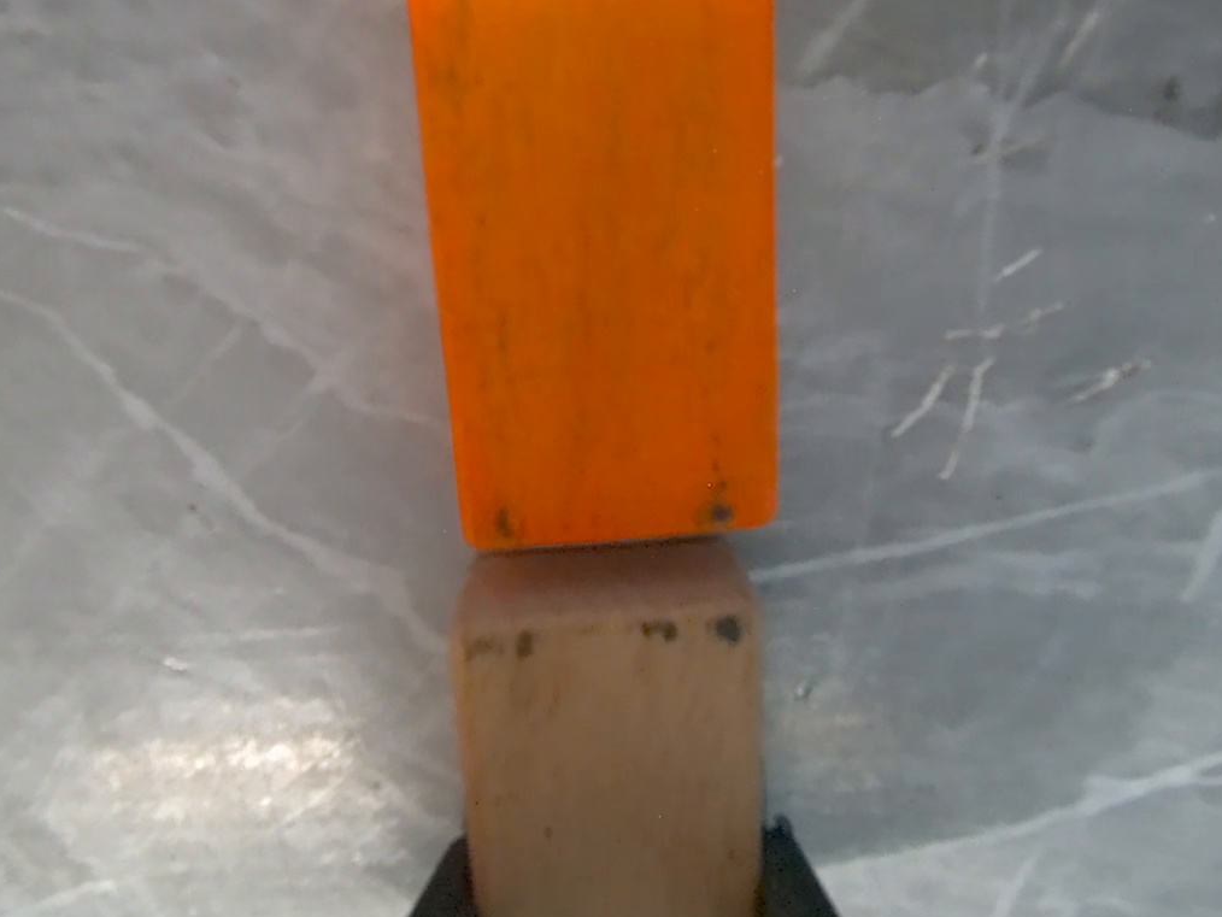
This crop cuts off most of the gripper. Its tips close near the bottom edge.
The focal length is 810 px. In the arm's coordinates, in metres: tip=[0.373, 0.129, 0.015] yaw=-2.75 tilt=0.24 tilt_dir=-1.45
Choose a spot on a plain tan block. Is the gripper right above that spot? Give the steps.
Plain tan block: at (610, 750)
Where the gripper would land: (631, 880)
Gap right in the picture ≈ -0.003 m
Gap up in the picture ≈ 0.027 m
Picture right, in the arm's axes = (cos(yaw), sin(yaw)) = (cos(-2.75), sin(-2.75)) = (-0.924, -0.382)
Picture up, in the arm's axes = (-sin(yaw), cos(yaw)) = (0.382, -0.924)
Move = gap right × picture right + gap up × picture up = -0.003 × (-0.924, -0.382) + 0.027 × (0.382, -0.924) = (0.013, -0.024) m
New position = tip + move = (0.373, 0.129) + (0.013, -0.024) = (0.386, 0.105) m
Length of the move = √(0.013² + (-0.024)²) = 0.027 m
Lined up (within 0.02 m)? 0.027 ≥ 0.02, so no
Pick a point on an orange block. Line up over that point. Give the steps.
Orange block: at (593, 151)
Where the gripper would land: (631, 880)
Gap right in the picture ≈ -0.005 m
Gap up in the picture ≈ 0.075 m
Picture right, in the arm's axes = (cos(yaw), sin(yaw)) = (cos(-2.75), sin(-2.75)) = (-0.924, -0.382)
Picture up, in the arm's axes = (-sin(yaw), cos(yaw)) = (0.382, -0.924)
Move = gap right × picture right + gap up × picture up = -0.005 × (-0.924, -0.382) + 0.075 × (0.382, -0.924) = (0.033, -0.067) m
New position = tip + move = (0.373, 0.129) + (0.033, -0.067) = (0.406, 0.062) m
Length of the move = √(0.033² + (-0.067)²) = 0.075 m
Lined up already (within 0.02 m)? 0.075 ≥ 0.02, so no
